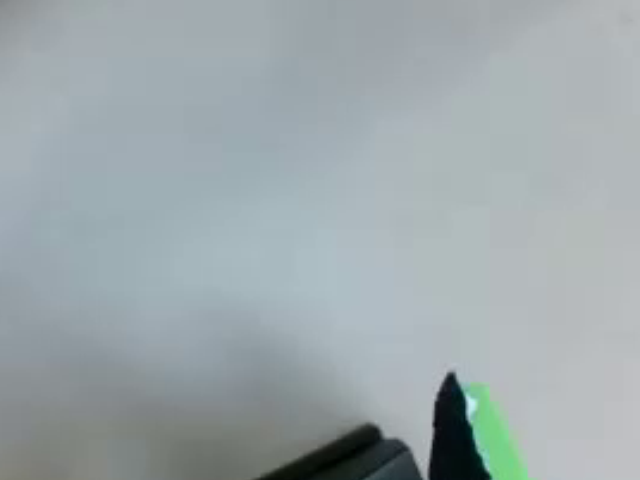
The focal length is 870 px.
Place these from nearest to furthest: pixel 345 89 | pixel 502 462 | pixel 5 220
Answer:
1. pixel 502 462
2. pixel 5 220
3. pixel 345 89

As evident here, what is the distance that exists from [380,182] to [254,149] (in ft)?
0.136

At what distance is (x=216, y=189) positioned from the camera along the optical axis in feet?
0.842

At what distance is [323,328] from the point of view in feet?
0.864

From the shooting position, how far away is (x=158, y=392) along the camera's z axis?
24.8 centimetres

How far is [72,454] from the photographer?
9.40 inches

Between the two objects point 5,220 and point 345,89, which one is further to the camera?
point 345,89

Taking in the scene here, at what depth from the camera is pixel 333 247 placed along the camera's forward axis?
0.873ft

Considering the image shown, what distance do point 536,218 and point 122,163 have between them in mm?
137

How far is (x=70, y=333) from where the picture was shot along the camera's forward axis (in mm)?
241

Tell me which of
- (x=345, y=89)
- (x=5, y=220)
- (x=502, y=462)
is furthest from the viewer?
(x=345, y=89)

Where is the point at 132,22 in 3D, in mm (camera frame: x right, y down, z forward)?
(-56, -66, 253)

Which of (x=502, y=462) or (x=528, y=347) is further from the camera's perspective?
(x=528, y=347)

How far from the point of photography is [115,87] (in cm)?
25.0

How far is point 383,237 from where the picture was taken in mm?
271

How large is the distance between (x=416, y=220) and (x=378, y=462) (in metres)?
0.080

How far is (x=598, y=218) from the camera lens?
29.5 cm

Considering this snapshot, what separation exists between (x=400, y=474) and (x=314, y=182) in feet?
0.299

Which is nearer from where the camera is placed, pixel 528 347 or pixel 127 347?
pixel 127 347

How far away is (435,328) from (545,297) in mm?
42

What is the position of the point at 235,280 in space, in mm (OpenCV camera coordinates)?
(-25, 12, 256)

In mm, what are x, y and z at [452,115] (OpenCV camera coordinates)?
(44, -40, 281)

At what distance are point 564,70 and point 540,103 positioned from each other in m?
0.017
